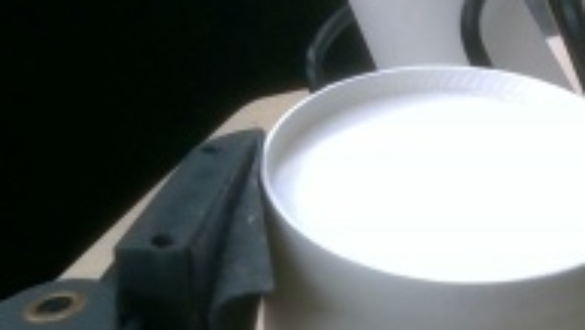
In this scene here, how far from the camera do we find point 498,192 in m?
0.085

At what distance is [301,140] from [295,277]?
0.078ft

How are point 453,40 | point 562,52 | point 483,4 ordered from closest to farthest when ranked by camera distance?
point 483,4, point 453,40, point 562,52

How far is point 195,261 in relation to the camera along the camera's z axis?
2.84 inches

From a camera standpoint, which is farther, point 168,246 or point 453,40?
point 453,40

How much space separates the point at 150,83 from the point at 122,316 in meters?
1.616

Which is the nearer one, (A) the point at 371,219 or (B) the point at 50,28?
(A) the point at 371,219

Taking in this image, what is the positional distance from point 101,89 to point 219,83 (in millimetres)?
289

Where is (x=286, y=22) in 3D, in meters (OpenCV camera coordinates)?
(-0.010, -0.339, 1.567)

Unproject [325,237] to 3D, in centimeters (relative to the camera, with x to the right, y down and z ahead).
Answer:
(0.4, 0.9, 8.0)

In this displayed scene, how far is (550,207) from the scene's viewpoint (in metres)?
0.081

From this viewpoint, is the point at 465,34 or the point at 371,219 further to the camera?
the point at 465,34

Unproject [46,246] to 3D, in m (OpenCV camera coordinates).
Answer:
(-0.518, 0.173, 1.514)

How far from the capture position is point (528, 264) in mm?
72

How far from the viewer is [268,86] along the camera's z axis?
5.656ft

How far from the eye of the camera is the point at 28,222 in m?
1.497

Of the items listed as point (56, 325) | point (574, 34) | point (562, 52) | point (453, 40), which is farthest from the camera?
point (562, 52)

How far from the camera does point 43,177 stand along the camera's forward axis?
151.4 centimetres

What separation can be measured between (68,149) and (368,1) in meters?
1.419

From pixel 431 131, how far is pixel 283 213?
31 millimetres

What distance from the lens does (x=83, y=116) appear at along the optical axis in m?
1.564

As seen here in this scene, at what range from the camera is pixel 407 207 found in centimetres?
8.4

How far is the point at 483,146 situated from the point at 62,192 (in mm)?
1531
